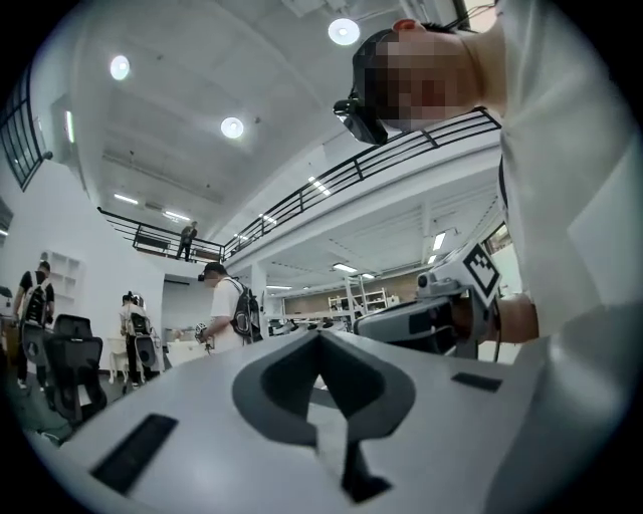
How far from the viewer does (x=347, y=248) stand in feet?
12.257

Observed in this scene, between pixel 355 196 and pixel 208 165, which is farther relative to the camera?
pixel 208 165

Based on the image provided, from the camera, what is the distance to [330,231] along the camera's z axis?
7.656 feet

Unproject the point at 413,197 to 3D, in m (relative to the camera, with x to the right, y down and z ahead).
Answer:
(1.177, -0.761, 1.668)

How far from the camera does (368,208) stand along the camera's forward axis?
1950 millimetres

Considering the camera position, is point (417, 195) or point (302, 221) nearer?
point (417, 195)

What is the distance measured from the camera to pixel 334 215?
7.367ft

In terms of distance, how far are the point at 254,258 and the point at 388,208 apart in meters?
2.890

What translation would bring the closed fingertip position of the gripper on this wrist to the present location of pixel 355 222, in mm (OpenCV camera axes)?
(501, -566, 2048)

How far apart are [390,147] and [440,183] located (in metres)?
1.250

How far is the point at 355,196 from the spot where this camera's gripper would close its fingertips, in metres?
2.153

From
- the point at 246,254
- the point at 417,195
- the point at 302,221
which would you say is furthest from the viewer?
the point at 246,254

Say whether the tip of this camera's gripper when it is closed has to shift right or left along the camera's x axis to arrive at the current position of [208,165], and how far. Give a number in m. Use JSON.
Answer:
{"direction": "left", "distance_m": 3.885}

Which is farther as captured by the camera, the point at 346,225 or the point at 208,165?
the point at 208,165

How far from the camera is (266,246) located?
10.133 ft

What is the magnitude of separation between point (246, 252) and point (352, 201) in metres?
2.678

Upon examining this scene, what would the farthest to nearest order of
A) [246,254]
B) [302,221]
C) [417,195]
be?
[246,254] > [302,221] > [417,195]

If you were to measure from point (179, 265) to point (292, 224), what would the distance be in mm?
3830

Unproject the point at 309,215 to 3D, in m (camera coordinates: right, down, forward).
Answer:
(-0.172, -0.684, 2.410)

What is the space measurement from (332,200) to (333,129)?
217.3 centimetres

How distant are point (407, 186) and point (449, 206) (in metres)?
1.536

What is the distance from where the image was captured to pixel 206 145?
3.383m

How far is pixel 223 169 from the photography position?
4.363m

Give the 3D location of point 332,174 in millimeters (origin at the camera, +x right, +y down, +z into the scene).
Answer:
(227, -1637, 2751)

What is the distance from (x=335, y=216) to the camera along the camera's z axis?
2.232 m

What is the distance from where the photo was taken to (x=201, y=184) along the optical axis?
184.20 inches
